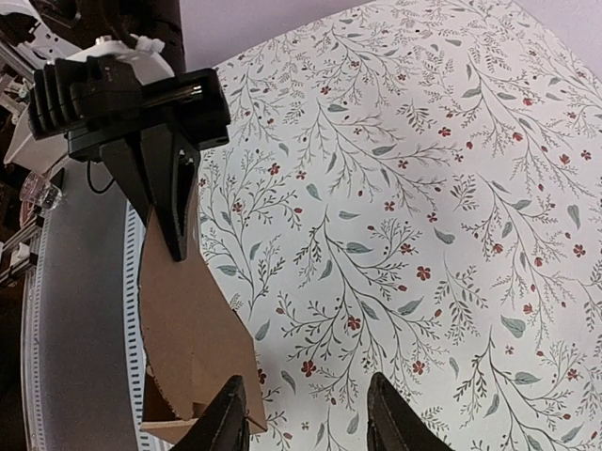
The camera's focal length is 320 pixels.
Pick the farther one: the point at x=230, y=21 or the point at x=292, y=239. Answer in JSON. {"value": "point at x=230, y=21"}
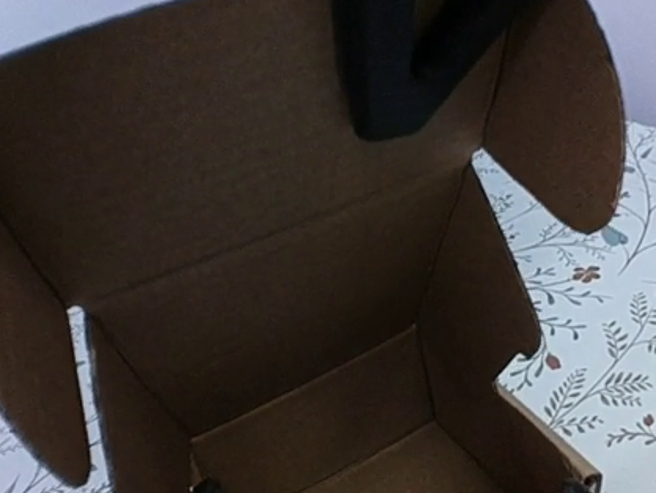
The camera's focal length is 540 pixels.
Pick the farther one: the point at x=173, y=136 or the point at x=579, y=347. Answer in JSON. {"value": "point at x=579, y=347"}
